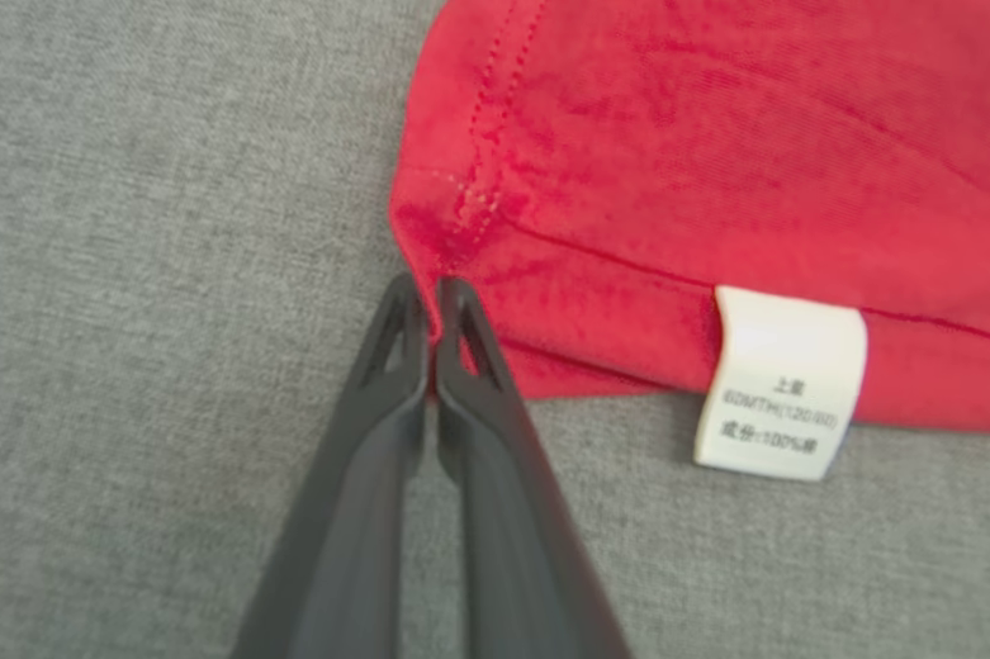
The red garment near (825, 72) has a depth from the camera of ten centimetres.
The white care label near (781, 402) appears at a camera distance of ten centimetres.
